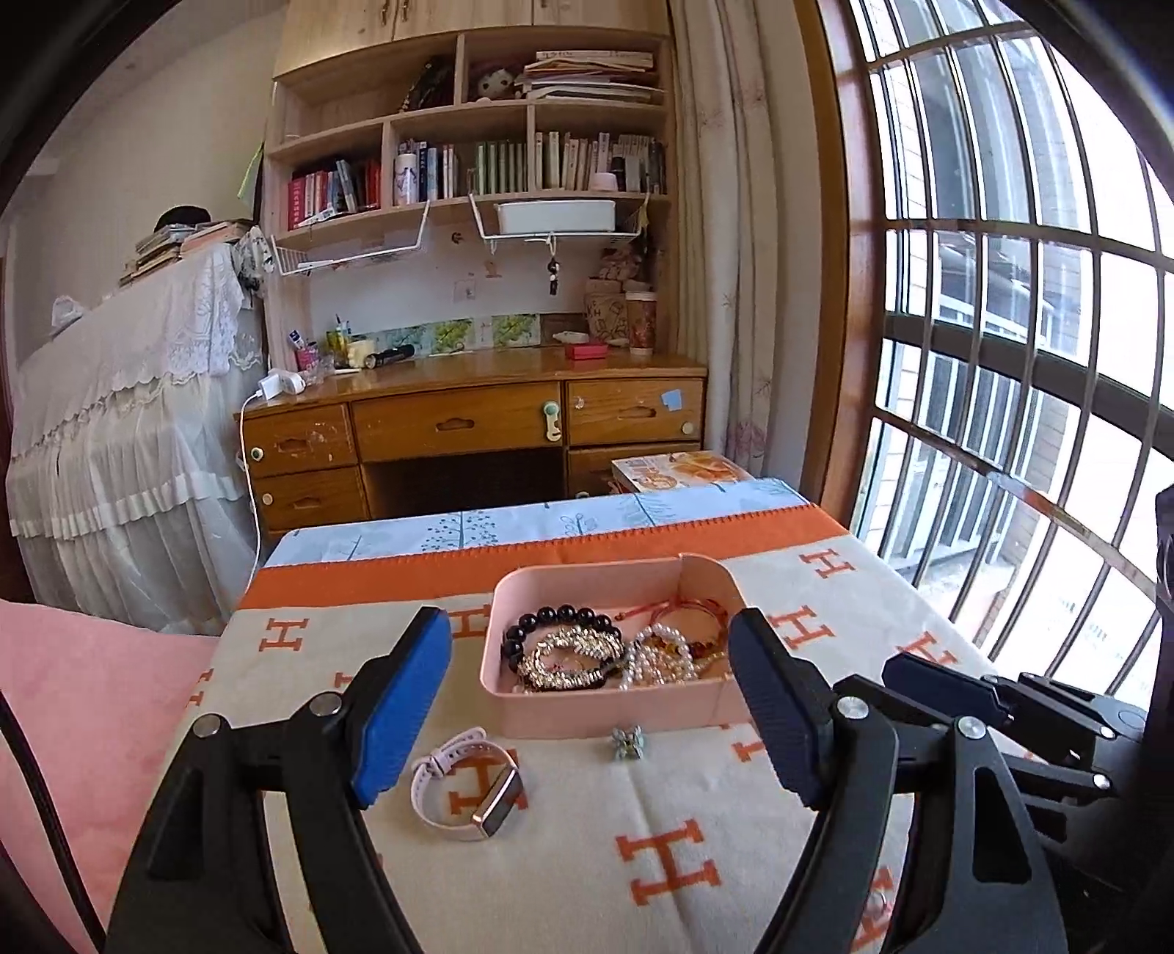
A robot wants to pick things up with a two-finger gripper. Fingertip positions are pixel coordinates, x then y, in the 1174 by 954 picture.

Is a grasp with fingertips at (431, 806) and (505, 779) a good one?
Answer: No

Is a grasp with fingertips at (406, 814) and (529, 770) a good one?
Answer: Yes

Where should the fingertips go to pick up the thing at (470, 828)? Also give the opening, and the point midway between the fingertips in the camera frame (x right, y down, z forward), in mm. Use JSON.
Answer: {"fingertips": [[431, 746], [521, 834]], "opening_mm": 83, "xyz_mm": [-64, 166, 214]}

